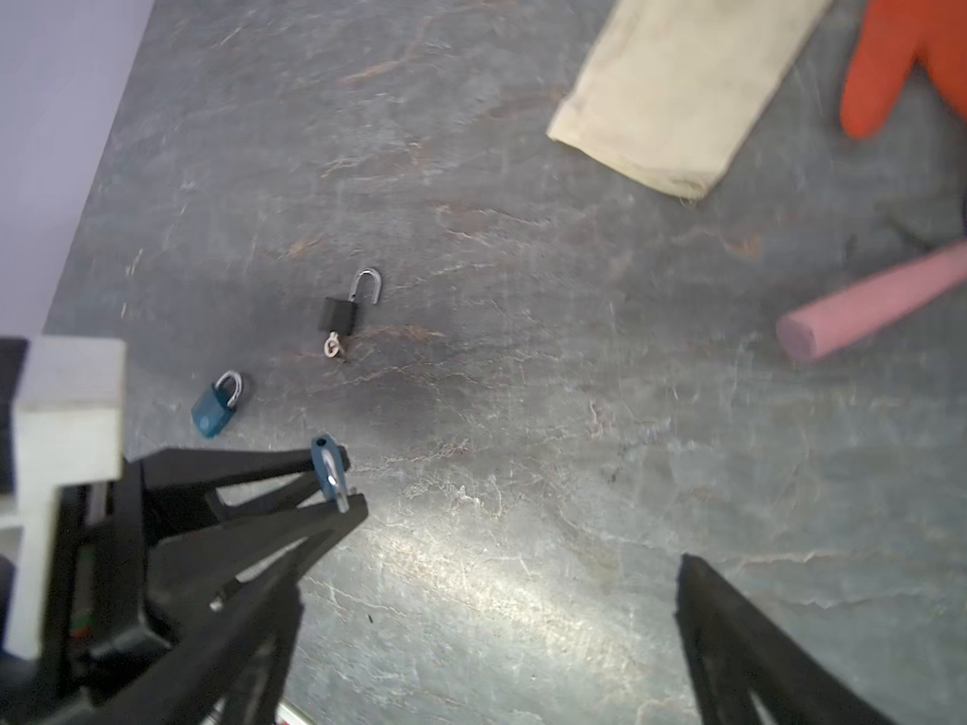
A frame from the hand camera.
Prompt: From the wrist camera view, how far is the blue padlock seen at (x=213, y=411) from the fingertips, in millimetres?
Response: 395 millimetres.

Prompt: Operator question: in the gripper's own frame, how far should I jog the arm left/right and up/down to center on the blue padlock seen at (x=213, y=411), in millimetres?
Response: 259 millimetres left and 139 millimetres down.

